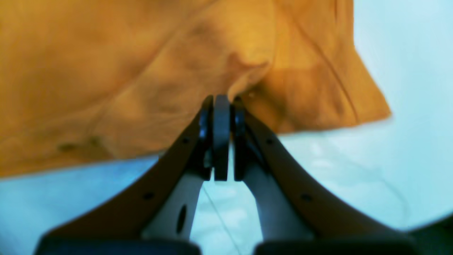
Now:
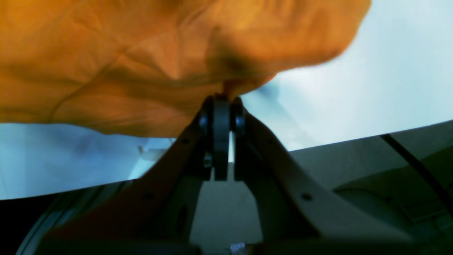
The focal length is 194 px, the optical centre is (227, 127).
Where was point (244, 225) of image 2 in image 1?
out of view
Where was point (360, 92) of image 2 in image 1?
[395, 198]
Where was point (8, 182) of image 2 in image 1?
out of view
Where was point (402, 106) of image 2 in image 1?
[441, 205]
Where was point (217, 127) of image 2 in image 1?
on the gripper
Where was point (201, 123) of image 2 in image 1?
on the gripper
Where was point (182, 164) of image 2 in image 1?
on the gripper
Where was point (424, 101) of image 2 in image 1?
out of view
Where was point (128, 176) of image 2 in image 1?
out of view
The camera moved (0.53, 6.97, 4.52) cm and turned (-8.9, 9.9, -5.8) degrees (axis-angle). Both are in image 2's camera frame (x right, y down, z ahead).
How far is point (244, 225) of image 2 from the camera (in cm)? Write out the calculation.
Match in image 1: out of view, so can't triangulate
Depth ≈ 132.3 cm
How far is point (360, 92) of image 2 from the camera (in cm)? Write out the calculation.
Match in image 1: (395, 198)
Lens distortion: small
With the camera's turn undone = (395, 198) rotated by (8.9, -9.9, 5.8) degrees = (333, 172)
Shift in y = 172 − 92 = 80 px
Pixels from centre = 172 − 127 = 45 px
Depth = (focal length × move down − pixels from centre × move ahead) / shift = (194 × 6.97 − 45 × 4.52) / 80 = (1352.18 − 203.4) / 80 = 1148.78 / 80 = 14.4 cm
